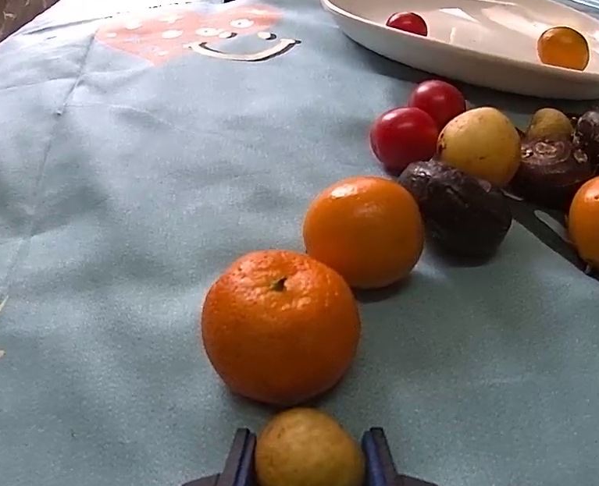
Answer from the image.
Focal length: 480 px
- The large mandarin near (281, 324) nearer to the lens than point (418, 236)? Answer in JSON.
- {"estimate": true}
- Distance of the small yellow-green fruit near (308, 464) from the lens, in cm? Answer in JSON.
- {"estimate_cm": 9.8}
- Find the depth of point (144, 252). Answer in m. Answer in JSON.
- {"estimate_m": 0.179}
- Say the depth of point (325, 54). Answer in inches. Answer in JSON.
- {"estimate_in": 12.5}
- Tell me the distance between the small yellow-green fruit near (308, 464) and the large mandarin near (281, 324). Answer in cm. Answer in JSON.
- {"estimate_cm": 3.5}
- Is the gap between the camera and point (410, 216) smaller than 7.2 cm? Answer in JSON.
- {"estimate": false}
